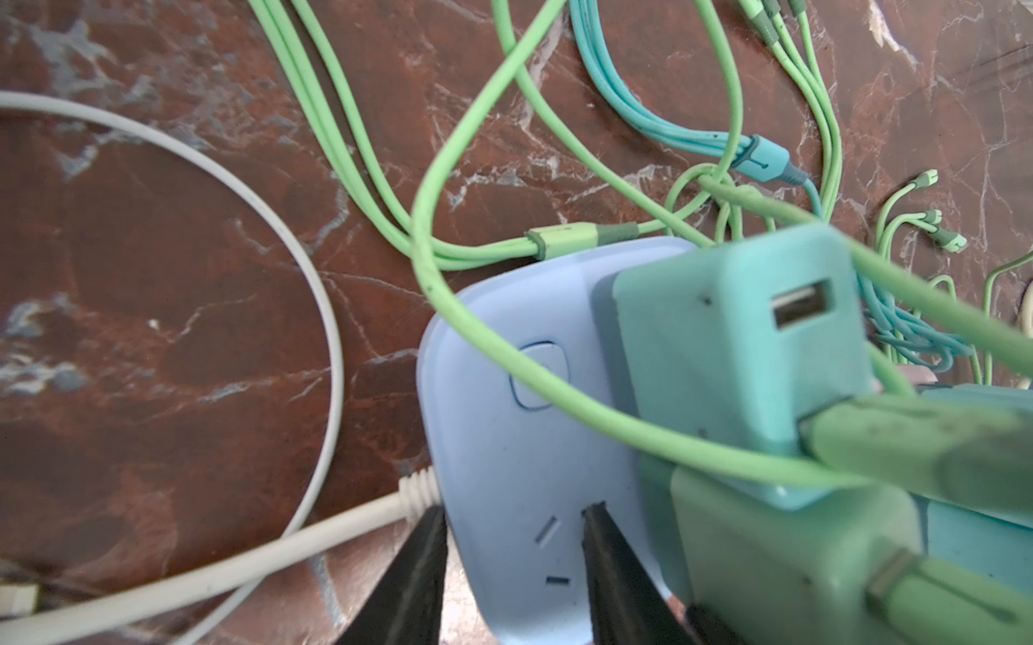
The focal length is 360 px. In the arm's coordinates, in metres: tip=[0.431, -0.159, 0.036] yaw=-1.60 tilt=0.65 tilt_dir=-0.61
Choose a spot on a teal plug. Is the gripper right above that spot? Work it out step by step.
Teal plug: pixel (737, 319)
Going straight down, the gripper lands at: (511, 530)
Gap right in the picture: about 0.018 m
Gap up in the picture: about 0.049 m
Picture right, in the arm's axes = (cos(yaw), sin(yaw)) = (cos(-1.60), sin(-1.60)) = (-0.029, -1.000)
Picture up, in the arm's axes = (-sin(yaw), cos(yaw)) = (1.000, -0.029)
Move = gap right * picture right + gap up * picture up = 0.018 * (-0.029, -1.000) + 0.049 * (1.000, -0.029) = (0.048, -0.019) m
Goal = tip + move = (0.431, -0.159) + (0.048, -0.019) = (0.479, -0.178) m
Distance to move = sqrt(0.048^2 + (-0.019)^2) = 0.052 m
Lined up (within 0.02 m)? 0.052 >= 0.02, so no
